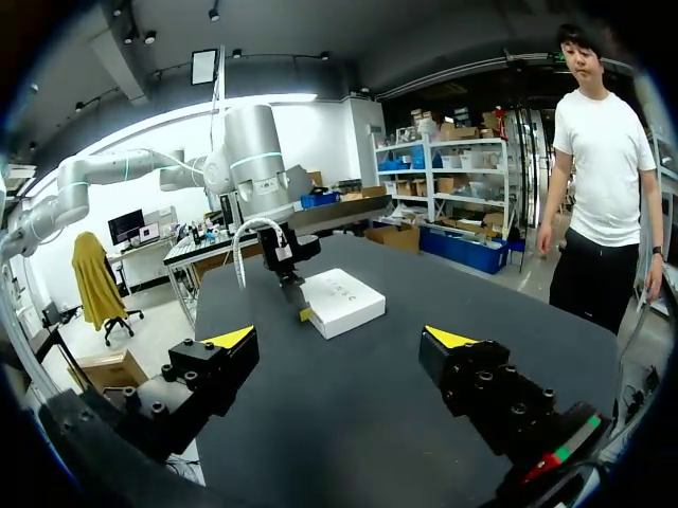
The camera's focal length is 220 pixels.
> Identify whichever of the spot at pixel x=230, y=165 and the box @ x=340, y=298 lies farther from the camera.
The box @ x=340, y=298.
> I need the actual distance from the box @ x=340, y=298 to the spot at pixel x=257, y=364, not the on-screen one. A rough figure will do.
~21 cm.
> From this vantage point, how far off is the spot at pixel x=257, y=364? A rough figure will do.
~33 cm.
> From the camera, how far is the spot at pixel x=299, y=74? A rough figure will do.
~286 cm.
> Which is closest to the camera between the spot at pixel x=166, y=218 and the spot at pixel x=277, y=140?
The spot at pixel x=277, y=140.
